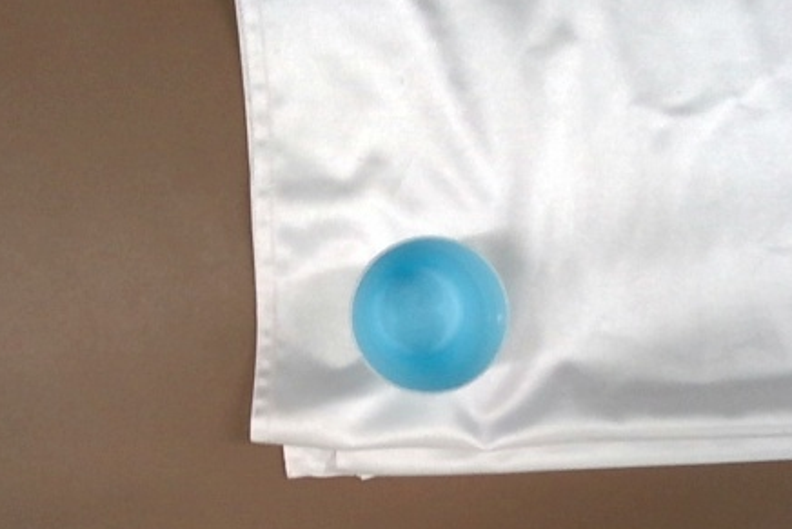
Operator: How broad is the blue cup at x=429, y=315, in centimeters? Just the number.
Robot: 7.6
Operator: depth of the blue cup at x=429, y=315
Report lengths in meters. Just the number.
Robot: 0.390
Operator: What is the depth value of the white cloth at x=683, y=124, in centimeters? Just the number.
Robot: 40.5
